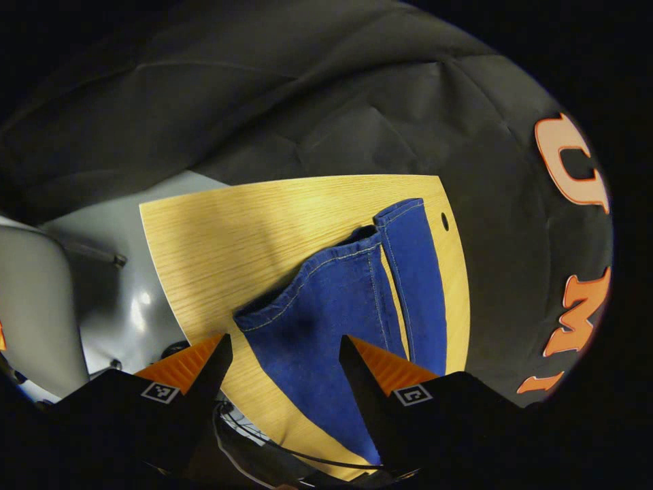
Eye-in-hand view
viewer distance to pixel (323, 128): 71.0 cm
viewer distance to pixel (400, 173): 72.0 cm
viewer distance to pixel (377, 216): 28.0 cm
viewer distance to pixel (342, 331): 19.8 cm
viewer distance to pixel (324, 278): 19.4 cm
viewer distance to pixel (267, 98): 42.0 cm
